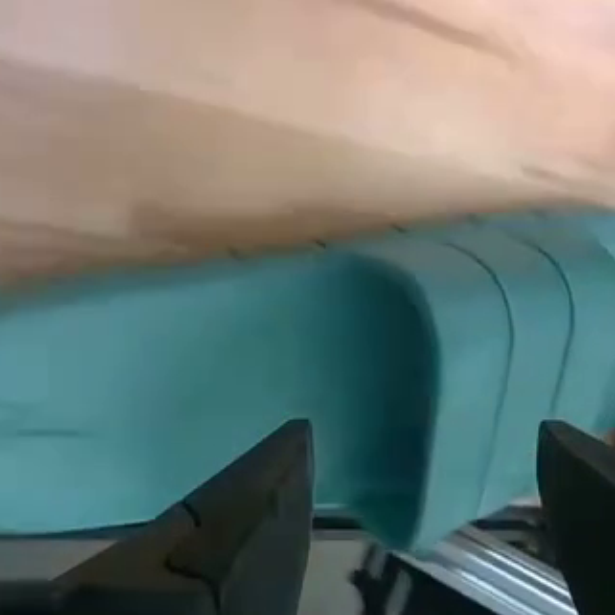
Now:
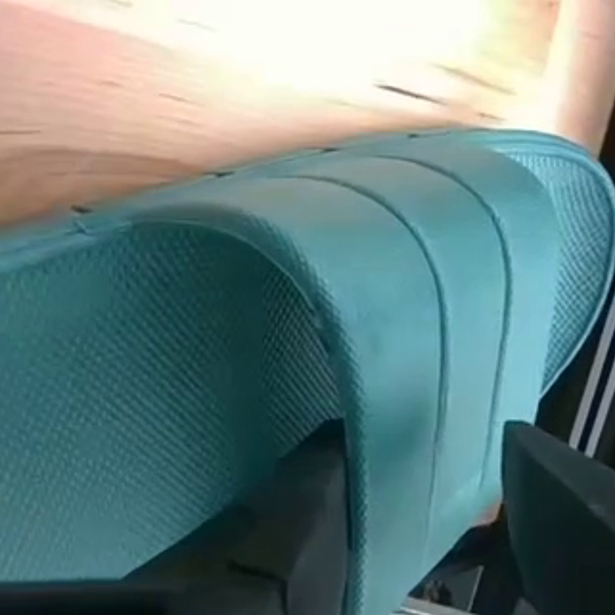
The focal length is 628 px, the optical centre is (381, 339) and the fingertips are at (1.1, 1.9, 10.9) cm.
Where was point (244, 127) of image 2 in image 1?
[429, 194]
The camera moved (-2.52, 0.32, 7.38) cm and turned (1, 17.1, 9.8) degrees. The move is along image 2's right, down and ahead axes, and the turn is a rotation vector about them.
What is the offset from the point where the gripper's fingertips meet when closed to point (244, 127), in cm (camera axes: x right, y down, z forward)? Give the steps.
Match in image 1: (429, 194)
Lens distortion: small
Corrected for the turn = (429, 194) rotated by (-1, -17.1, -9.8) degrees = (215, 212)
Disparity in y = 212 - 127 = 85 px
Pixels from centre = 212 - 339 = -127 px
Depth = (focal length · move down - pixels from centre · move ahead) / disparity = (628 · 0.32 - (-127) · 7.38) / 85 = (200.96 - (-937.26)) / 85 = 1138.22 / 85 = 13.4 cm
Right of the camera = (x - centre x) · depth / focal length = (244 - 381) · 13.4 / 628 = -2.9 cm
Down from the camera = (y - centre y) · depth / focal length = (127 - 339) · 13.4 / 628 = -4.5 cm
From the fingertips = (right, down, depth) - fingertips = (-2.9, -4.5, 13.4) - (1.1, 1.9, 10.9) = (-4.0, -6.4, 2.5) cm
Between the fingers? no
